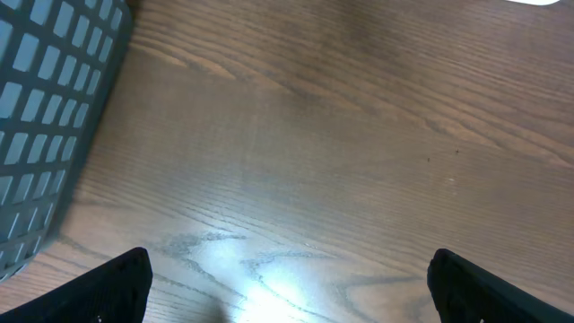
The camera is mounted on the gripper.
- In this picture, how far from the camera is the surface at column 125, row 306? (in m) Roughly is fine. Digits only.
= 0.08
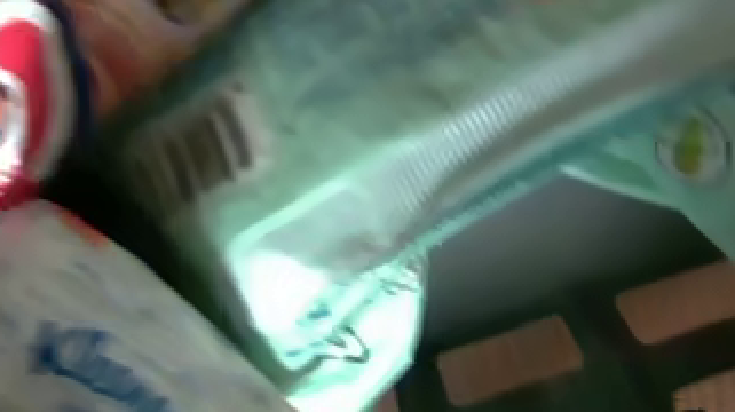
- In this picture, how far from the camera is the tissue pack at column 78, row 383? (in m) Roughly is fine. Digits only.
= 0.10
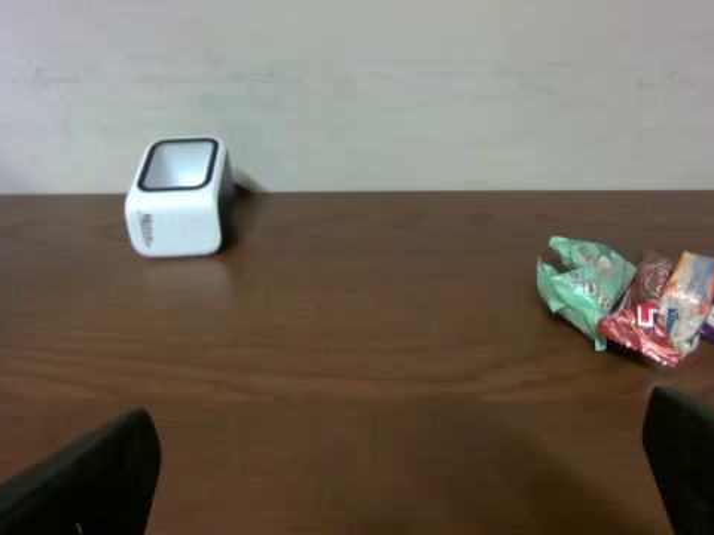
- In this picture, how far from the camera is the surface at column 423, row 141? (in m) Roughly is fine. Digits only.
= 0.57
